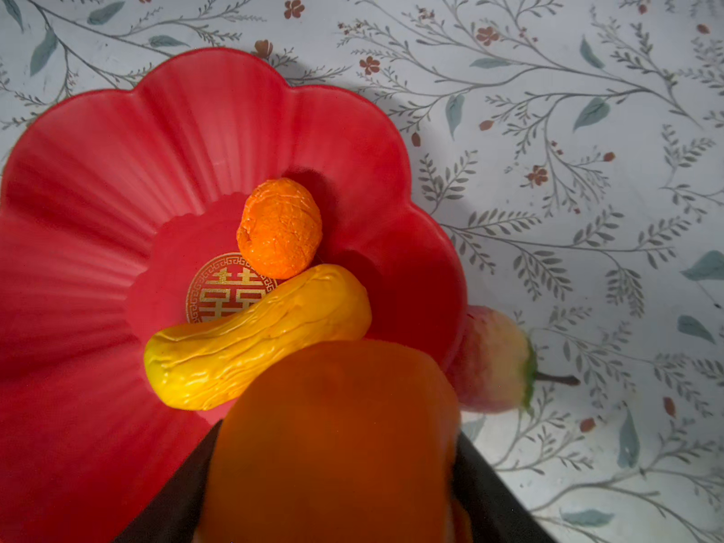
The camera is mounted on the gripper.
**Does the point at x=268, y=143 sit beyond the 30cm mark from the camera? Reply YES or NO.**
NO

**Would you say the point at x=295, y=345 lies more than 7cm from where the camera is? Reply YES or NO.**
YES

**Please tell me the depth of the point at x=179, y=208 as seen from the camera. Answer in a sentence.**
It's 19.3cm away.

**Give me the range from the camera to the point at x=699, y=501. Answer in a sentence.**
It's about 19.1cm away.

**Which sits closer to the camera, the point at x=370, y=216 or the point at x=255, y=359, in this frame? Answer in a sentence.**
The point at x=255, y=359 is closer to the camera.

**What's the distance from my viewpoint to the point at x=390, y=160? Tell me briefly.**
Roughly 16.1cm.

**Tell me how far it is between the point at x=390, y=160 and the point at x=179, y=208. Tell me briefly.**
Estimated: 14.1cm.

